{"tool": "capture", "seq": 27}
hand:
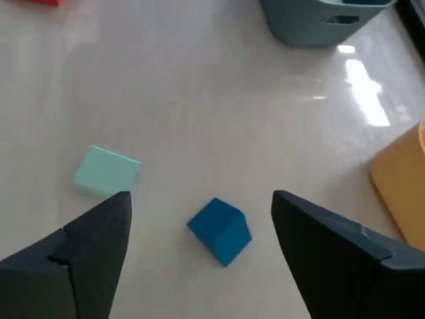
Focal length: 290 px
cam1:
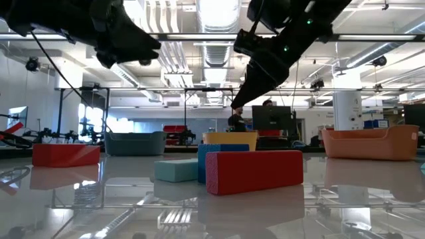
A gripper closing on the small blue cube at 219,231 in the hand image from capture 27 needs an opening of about 40 mm.
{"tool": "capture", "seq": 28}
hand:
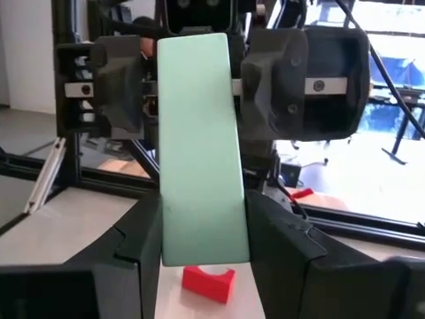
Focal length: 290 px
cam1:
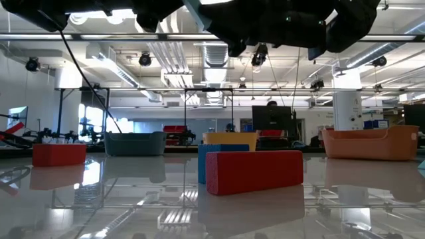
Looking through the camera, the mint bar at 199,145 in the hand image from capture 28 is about 107 mm away.
